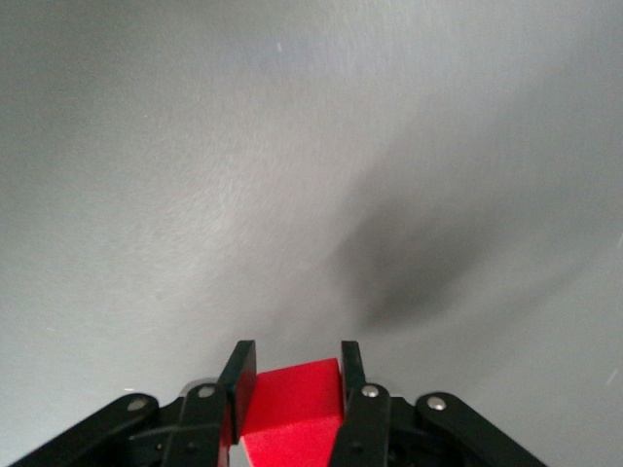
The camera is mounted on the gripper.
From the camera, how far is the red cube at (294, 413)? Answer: 12.8 cm.
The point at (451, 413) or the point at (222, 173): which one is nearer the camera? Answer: The point at (451, 413).
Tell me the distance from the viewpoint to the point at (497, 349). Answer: 19.9 cm.
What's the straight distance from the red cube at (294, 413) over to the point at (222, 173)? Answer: 11.6 cm.
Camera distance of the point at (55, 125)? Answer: 19.0 cm.
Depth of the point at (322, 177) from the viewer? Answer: 18.2 cm.
